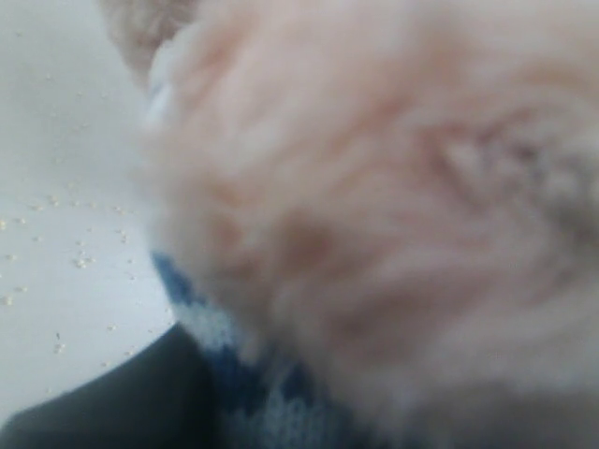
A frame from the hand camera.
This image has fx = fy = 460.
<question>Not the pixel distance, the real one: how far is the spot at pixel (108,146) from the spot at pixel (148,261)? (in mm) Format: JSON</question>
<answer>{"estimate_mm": 59}</answer>
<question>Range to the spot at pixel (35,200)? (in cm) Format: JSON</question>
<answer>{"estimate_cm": 18.8}</answer>
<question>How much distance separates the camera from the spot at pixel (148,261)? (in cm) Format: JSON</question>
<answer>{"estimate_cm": 23.0}</answer>
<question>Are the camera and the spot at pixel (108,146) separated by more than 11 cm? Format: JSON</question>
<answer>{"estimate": true}</answer>
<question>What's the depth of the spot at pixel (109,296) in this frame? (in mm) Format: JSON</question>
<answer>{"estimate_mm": 210}</answer>
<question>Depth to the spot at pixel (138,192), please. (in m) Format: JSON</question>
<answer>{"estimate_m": 0.231}</answer>
